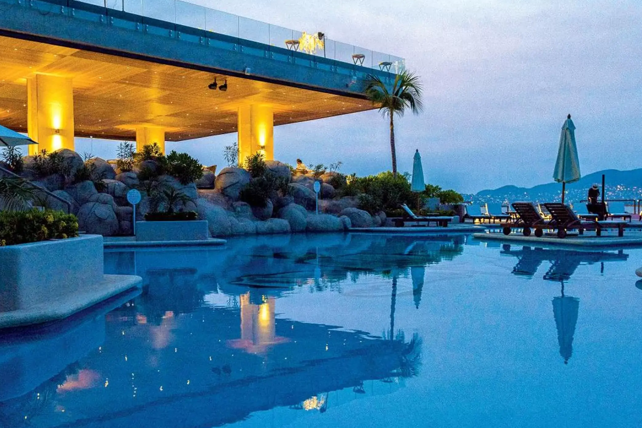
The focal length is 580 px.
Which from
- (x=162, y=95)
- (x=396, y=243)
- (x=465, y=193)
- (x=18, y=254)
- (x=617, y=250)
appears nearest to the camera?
(x=18, y=254)

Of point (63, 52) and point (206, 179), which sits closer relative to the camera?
point (63, 52)

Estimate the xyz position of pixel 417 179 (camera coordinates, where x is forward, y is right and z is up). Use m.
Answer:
(24.40, 3.92, 1.38)

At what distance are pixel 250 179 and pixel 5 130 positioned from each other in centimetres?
1490

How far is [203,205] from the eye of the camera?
2042 centimetres

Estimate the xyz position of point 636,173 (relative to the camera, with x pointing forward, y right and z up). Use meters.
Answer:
(53.56, 27.41, 3.45)

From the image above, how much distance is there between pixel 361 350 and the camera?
4.62m

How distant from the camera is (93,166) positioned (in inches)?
774

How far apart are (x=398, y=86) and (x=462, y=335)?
77.9 ft

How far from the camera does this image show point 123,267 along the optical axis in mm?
10776

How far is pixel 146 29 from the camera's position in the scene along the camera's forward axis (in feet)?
64.2

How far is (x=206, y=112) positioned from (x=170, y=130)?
25.2 ft

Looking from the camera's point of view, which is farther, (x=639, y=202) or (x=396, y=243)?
(x=639, y=202)

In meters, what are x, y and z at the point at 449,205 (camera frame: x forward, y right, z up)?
(29.72, 6.36, 0.41)

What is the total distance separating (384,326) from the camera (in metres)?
5.50

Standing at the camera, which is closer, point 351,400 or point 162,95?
point 351,400

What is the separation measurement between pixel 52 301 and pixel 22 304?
52 centimetres

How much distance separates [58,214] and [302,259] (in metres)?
6.03

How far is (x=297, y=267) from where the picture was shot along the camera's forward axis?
1056 cm

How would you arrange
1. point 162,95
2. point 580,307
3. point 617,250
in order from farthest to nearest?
point 162,95, point 617,250, point 580,307

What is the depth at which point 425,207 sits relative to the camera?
28140 mm

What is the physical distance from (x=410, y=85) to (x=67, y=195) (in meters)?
16.5

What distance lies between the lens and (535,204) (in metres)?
18.4
